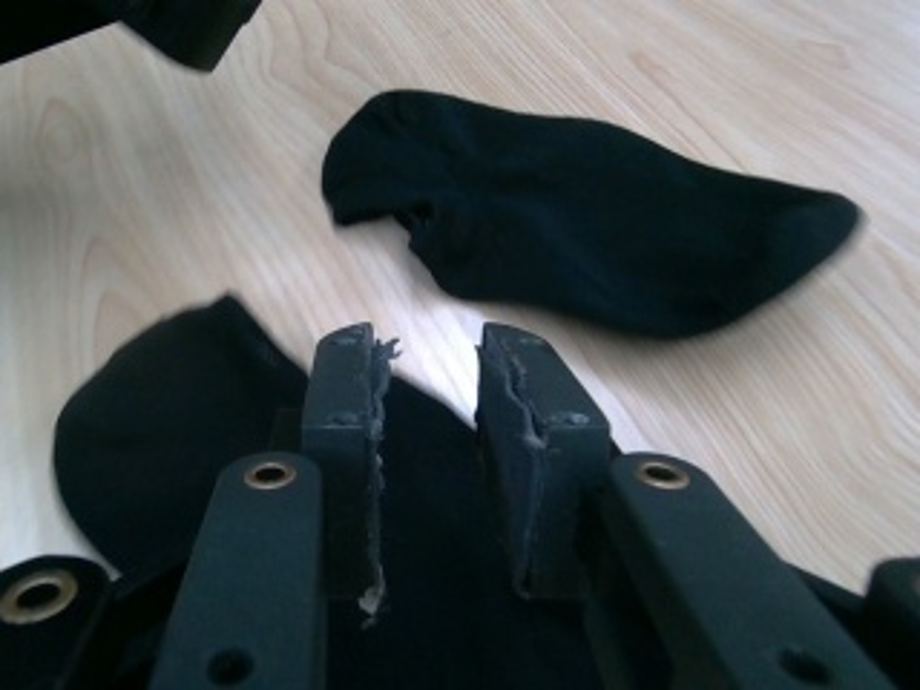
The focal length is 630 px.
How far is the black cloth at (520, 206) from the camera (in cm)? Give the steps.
Physical span ~ 15.8 cm
Edge pixels: (326, 166), (813, 268)
Span in the image = sqrt((813 - 326)**2 + (268 - 166)**2) = 498 px
Distance = focal length * physical span / span in the image = 630 * 15.8 / 498 = 20.0 cm
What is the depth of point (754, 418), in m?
0.17
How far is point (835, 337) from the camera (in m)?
0.17
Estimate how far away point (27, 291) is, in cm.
22.3
